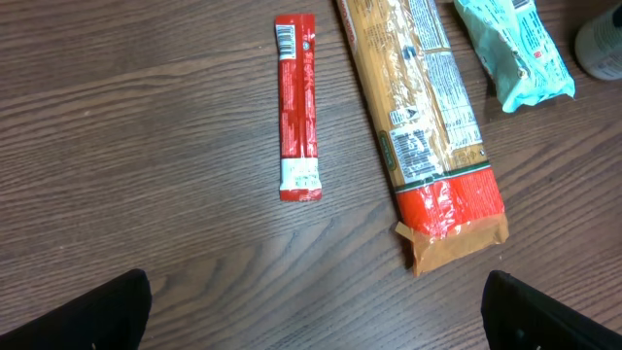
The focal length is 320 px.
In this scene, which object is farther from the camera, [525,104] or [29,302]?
[525,104]

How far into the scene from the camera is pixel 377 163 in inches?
10.69

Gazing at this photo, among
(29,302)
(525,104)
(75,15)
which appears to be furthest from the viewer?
(525,104)

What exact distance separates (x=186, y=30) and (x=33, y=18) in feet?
0.370

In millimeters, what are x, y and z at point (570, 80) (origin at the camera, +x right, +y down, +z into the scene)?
(231, -86, 279)

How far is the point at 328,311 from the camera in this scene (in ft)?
0.827

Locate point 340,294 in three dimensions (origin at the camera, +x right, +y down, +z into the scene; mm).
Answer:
(23, 95, 255)

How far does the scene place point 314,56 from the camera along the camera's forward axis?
0.274m

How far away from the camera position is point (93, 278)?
0.229 m

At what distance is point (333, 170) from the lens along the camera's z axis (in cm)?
26.5

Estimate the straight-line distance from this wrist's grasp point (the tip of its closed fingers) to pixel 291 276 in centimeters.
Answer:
16.3

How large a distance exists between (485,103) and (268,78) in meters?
0.202

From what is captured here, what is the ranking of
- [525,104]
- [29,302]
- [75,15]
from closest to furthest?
[29,302], [75,15], [525,104]

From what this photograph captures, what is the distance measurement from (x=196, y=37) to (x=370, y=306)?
10.41 inches

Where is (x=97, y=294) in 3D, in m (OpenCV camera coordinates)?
(-0.052, 0.029, 0.076)

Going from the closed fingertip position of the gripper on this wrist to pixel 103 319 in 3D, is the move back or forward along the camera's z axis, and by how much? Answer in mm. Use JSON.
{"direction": "back", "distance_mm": 21}

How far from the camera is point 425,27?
255mm

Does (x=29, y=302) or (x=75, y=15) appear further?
(x=75, y=15)

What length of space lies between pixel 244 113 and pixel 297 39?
0.076m

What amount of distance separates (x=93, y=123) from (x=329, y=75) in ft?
0.631

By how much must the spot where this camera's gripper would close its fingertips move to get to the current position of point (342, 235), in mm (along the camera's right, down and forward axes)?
(26, 15, 165)

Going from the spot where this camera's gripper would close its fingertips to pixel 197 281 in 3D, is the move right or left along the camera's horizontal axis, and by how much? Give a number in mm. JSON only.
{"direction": "left", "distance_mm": 86}

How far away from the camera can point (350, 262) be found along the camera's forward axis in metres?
0.259

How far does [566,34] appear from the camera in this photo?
1.046 ft

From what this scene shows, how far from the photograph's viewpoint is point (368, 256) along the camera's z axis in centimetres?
26.2

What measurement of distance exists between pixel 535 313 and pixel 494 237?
220 millimetres
